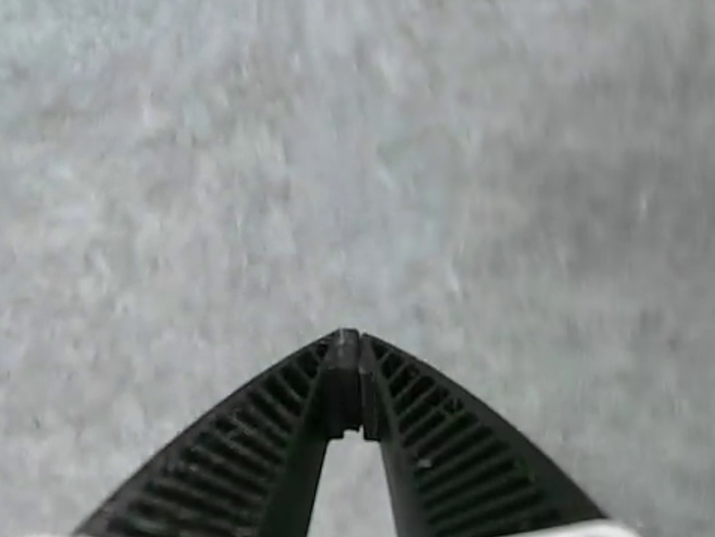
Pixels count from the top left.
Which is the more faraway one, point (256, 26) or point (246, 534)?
Point (256, 26)
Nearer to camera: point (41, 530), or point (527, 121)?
Point (527, 121)
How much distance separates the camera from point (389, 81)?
188 mm
